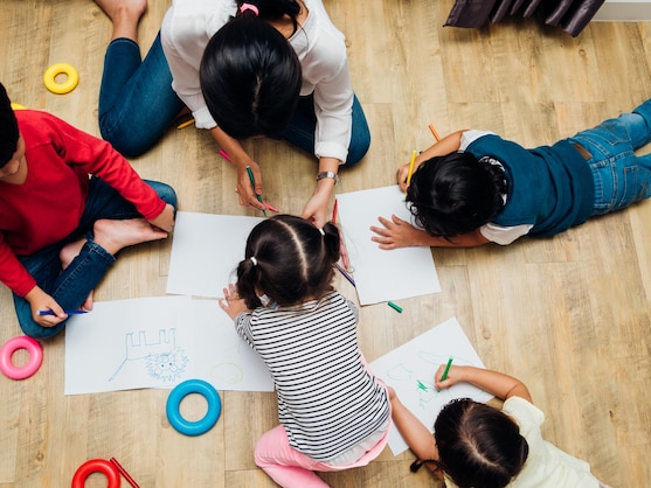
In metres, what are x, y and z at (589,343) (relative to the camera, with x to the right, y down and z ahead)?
(0.56, 0.21, 1.25)

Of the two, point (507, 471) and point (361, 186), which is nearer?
point (507, 471)

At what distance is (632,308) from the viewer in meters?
1.27

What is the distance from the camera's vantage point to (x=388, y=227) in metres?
1.23

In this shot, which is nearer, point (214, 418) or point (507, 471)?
point (507, 471)

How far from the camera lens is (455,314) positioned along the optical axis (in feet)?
4.05

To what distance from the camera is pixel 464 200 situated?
1.06m

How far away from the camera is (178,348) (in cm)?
116

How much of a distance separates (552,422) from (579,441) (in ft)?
0.21

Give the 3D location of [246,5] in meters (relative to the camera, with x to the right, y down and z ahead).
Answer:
(-0.11, -0.34, 0.83)

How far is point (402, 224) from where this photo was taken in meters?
1.23

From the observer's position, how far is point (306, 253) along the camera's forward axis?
892mm

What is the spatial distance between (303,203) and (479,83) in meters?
0.51

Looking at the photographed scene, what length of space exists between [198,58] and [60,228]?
415mm

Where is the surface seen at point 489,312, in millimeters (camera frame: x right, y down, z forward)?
(347, 145, 1242)

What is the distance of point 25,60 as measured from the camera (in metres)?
1.30

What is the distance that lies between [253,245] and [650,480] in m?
0.94

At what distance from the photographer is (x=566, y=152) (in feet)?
4.03

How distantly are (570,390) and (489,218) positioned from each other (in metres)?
0.42

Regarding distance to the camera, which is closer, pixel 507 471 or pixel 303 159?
pixel 507 471

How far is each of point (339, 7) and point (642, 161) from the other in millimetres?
771
